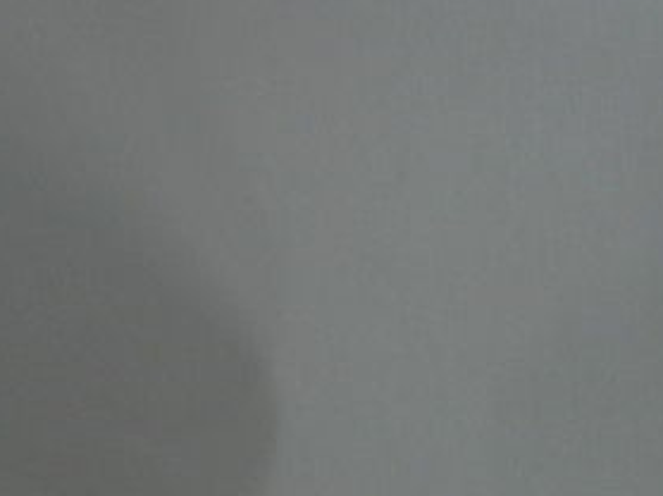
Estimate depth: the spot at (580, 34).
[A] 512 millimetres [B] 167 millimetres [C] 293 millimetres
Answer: C
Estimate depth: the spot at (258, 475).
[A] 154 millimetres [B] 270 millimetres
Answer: B
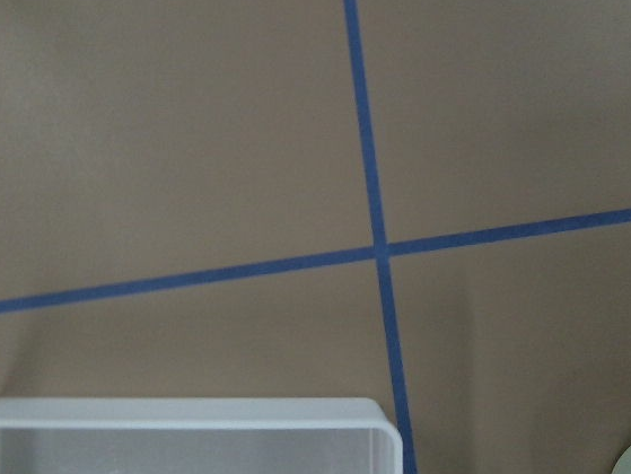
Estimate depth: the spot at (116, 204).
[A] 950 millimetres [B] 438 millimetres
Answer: B
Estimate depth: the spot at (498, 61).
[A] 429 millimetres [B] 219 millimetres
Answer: A
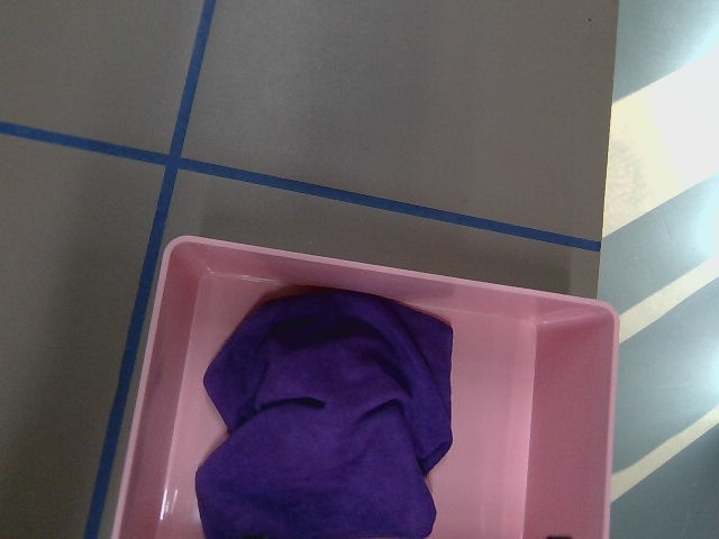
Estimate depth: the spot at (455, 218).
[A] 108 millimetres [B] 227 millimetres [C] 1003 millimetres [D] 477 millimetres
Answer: D
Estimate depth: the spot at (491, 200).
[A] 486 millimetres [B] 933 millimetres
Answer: A
